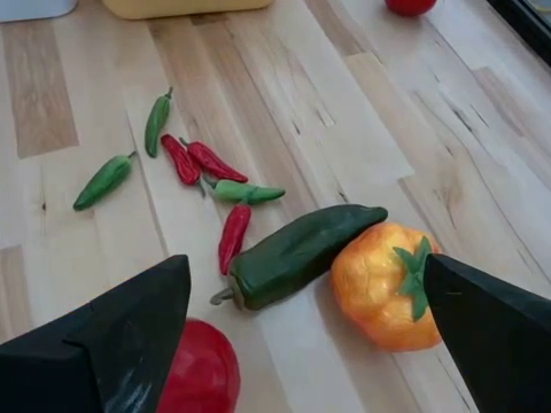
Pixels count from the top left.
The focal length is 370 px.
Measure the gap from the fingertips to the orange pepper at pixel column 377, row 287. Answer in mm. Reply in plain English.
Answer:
Straight-line range from the fingertips to the orange pepper at pixel column 377, row 287: 122 mm.
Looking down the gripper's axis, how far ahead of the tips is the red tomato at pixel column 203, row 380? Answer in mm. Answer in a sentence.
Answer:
Along the tool axis, the red tomato at pixel column 203, row 380 sits beyond the tool tip by 52 mm.
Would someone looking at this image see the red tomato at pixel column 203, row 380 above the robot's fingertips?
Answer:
No.
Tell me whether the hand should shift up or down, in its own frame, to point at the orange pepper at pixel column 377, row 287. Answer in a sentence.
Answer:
In the end effector's frame, pointing straight at the orange pepper at pixel column 377, row 287 requires the gripper to move down.
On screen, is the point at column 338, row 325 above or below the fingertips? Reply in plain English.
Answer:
In the camera image, the point at column 338, row 325 is below the fingertips.
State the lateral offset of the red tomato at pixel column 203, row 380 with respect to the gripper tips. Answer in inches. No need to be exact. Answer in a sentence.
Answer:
Seen from the wrist camera, the red tomato at pixel column 203, row 380 is offset from the fingertips by 2 in to the left.
